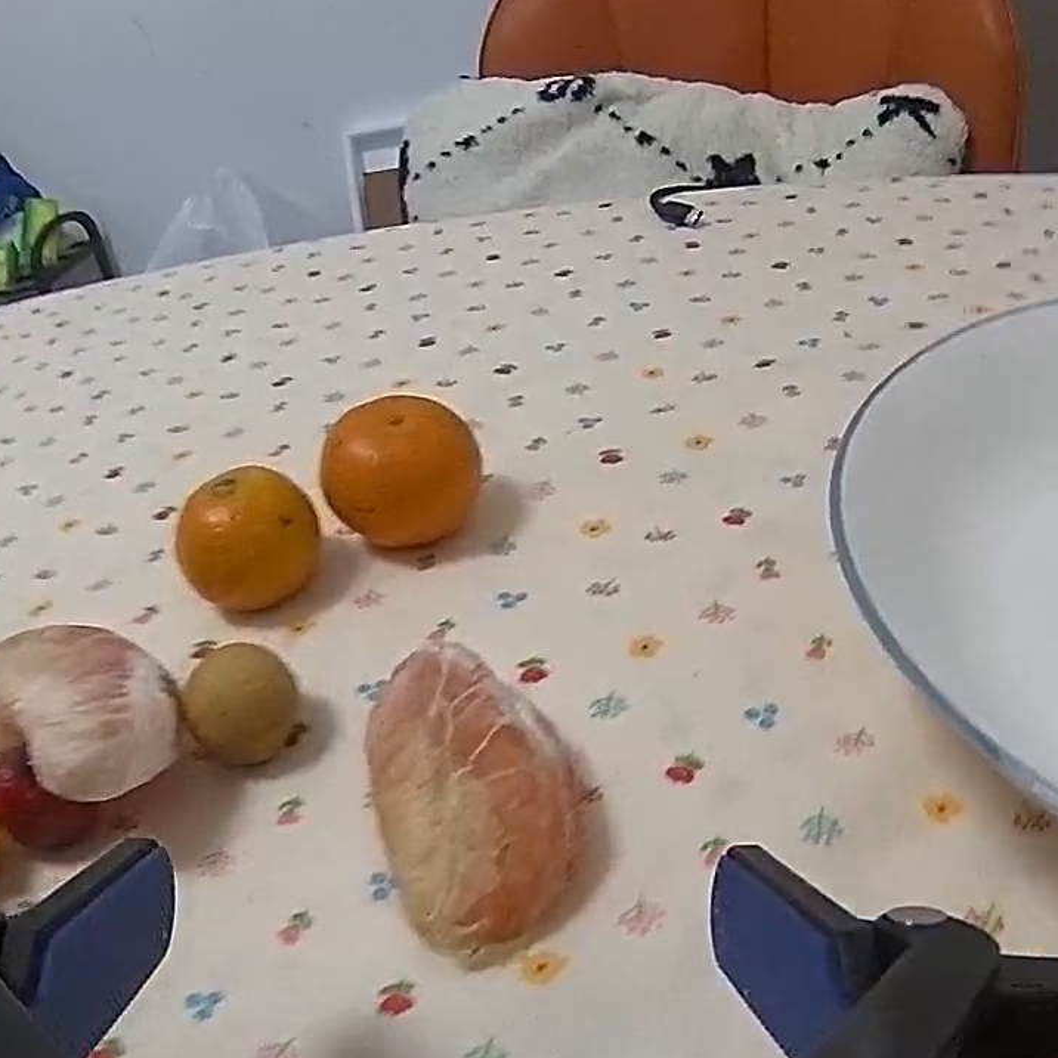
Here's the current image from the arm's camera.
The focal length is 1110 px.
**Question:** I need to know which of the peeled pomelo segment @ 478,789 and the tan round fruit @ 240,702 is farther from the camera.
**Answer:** tan round fruit

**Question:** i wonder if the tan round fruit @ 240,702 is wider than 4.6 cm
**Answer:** No.

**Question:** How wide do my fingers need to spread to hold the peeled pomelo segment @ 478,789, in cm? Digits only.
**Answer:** 4.1

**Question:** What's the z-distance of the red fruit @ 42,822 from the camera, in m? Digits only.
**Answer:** 0.228

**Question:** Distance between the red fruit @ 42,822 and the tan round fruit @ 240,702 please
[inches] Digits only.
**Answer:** 2.1

